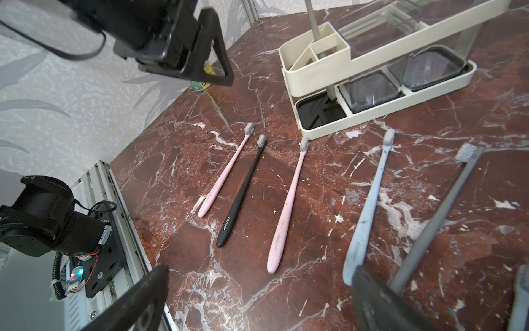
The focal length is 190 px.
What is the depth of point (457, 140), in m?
0.217
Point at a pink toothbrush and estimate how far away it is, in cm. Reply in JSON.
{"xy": [248, 129], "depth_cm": 36.0}
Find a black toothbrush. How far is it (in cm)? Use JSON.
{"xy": [228, 223], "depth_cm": 26.9}
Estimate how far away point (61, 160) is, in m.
0.527
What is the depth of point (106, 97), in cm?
54.1
